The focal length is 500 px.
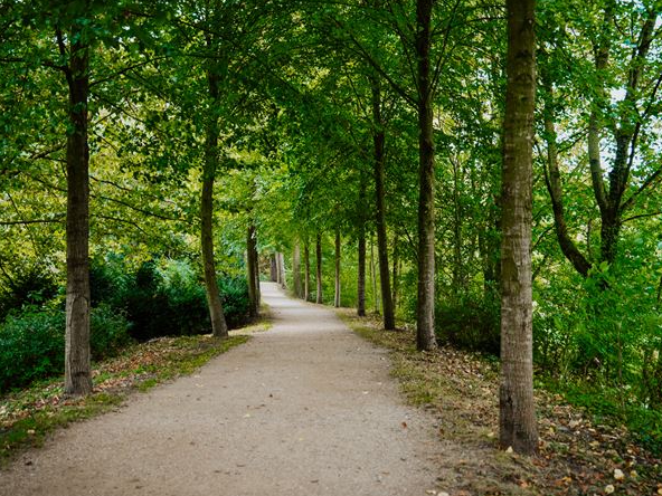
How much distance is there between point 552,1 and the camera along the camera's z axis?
811cm

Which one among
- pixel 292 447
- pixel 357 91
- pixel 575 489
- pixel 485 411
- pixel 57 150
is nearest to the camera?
pixel 575 489

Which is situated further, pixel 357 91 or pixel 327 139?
pixel 357 91

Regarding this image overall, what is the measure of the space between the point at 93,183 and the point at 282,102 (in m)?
5.48

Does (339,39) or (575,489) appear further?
(339,39)

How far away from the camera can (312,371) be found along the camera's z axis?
376 inches

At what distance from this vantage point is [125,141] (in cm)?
924

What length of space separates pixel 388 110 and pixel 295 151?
4525 millimetres

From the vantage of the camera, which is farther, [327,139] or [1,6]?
[327,139]

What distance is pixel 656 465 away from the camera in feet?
16.8

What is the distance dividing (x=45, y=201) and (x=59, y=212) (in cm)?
78

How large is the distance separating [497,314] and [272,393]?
609 cm

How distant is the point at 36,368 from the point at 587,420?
33.9ft

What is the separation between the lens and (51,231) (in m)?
11.5

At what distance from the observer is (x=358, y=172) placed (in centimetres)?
1797

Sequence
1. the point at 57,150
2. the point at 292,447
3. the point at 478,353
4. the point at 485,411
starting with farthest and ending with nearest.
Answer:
the point at 478,353 → the point at 57,150 → the point at 485,411 → the point at 292,447

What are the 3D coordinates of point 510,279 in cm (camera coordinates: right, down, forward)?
(176, 31, 500)

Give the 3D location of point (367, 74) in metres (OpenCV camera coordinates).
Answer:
(0.90, -4.34, 12.48)

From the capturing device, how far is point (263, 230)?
22939 mm

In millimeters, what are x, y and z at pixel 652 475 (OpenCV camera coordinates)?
(3029, 2147, 4876)

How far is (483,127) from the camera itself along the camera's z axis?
11.3 metres

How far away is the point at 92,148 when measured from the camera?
30.1 ft

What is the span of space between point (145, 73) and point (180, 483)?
742 centimetres
